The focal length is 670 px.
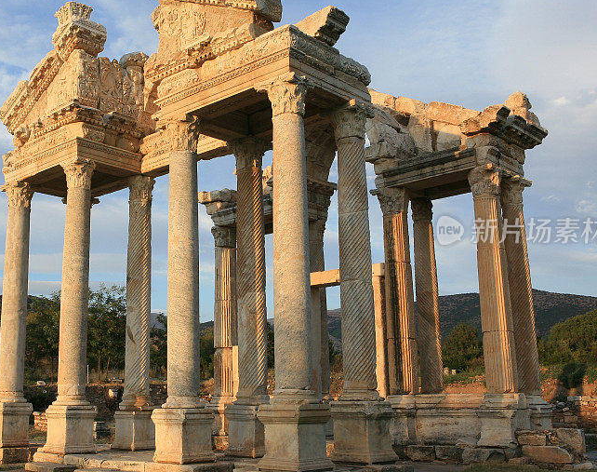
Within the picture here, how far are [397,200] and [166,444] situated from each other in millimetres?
11730

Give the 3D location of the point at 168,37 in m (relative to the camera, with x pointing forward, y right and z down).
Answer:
(15.33, -3.01, -4.59)

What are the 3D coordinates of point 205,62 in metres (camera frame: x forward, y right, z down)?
(14.49, -2.04, -3.78)

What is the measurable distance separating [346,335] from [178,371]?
3528 millimetres

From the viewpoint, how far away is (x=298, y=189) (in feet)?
41.0

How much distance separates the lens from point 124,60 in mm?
19412

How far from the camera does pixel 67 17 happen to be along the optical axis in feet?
59.0

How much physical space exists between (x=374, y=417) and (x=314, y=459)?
5.99 ft

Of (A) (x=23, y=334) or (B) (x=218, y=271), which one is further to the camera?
(B) (x=218, y=271)

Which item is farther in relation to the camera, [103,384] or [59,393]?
[103,384]

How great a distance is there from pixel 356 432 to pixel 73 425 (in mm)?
7592

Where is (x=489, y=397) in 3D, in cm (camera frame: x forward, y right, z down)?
(1846, 520, 438)

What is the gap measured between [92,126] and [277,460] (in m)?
10.8

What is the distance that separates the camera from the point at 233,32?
13.8 meters

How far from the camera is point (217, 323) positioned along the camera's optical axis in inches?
959

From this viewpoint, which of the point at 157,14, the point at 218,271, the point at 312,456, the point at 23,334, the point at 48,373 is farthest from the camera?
the point at 48,373

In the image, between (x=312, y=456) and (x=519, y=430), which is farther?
(x=519, y=430)

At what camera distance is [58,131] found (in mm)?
18304

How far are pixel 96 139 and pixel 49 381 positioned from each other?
26.3 metres

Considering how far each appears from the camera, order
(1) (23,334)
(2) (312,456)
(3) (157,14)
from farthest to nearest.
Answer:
(1) (23,334) → (3) (157,14) → (2) (312,456)

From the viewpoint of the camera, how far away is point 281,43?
42.2 feet

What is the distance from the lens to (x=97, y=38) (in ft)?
59.4

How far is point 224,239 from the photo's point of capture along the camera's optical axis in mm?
25780
